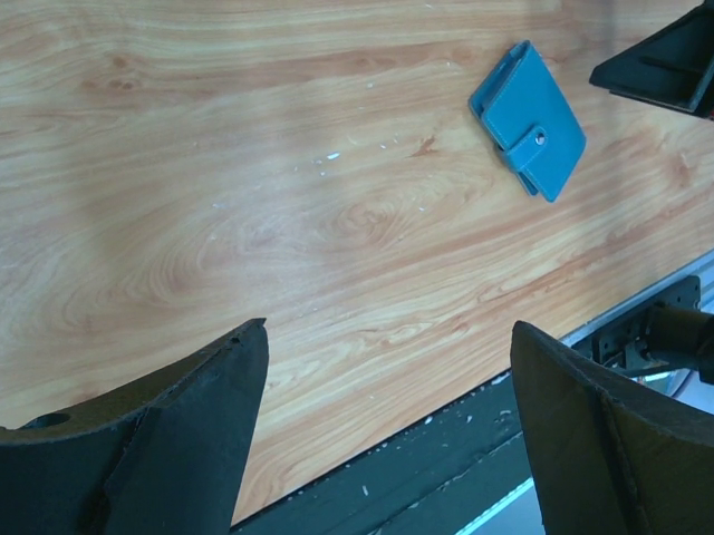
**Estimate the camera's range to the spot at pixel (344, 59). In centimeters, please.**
30.7 centimeters, roughly.

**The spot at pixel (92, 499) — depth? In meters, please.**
Around 0.064 meters.

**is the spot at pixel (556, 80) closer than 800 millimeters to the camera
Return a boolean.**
True

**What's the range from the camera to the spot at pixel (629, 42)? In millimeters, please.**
Estimated at 440 millimeters.

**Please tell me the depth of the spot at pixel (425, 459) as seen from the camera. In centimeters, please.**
It's about 38.4 centimeters away.

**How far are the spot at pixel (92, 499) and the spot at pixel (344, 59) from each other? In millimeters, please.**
It's about 293 millimeters.

